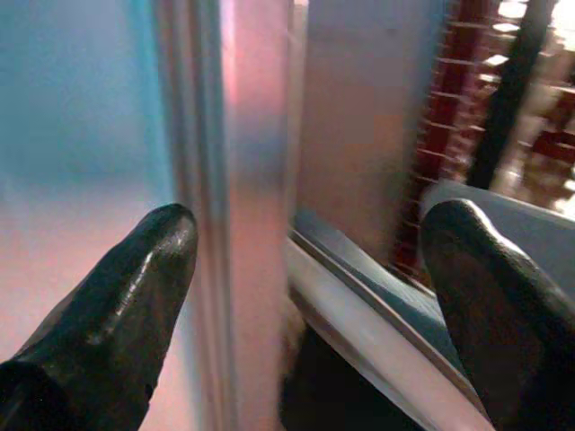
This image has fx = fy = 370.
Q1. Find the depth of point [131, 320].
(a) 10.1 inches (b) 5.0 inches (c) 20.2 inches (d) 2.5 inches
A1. d

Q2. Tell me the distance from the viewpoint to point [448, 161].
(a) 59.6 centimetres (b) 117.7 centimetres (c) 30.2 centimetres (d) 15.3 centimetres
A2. a

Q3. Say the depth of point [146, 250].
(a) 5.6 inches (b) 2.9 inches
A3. b

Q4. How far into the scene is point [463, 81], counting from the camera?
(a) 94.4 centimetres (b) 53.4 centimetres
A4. b

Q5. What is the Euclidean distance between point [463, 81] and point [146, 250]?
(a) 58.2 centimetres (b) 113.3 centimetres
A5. a

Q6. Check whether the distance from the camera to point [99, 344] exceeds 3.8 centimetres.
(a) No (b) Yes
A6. b

